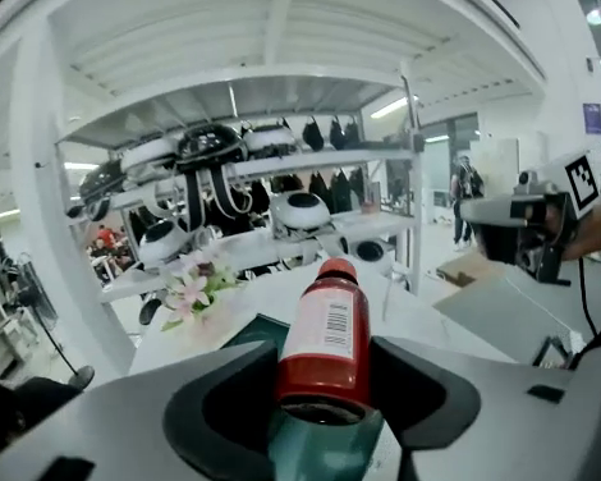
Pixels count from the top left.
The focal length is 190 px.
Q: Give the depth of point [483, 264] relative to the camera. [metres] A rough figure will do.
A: ~1.79 m.
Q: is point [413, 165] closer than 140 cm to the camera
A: Yes.
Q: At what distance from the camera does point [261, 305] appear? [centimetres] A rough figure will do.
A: ~50 cm.
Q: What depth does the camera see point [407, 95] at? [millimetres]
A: ~841 mm.
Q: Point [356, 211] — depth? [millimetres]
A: ~1582 mm.
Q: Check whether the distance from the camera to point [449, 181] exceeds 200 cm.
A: Yes.
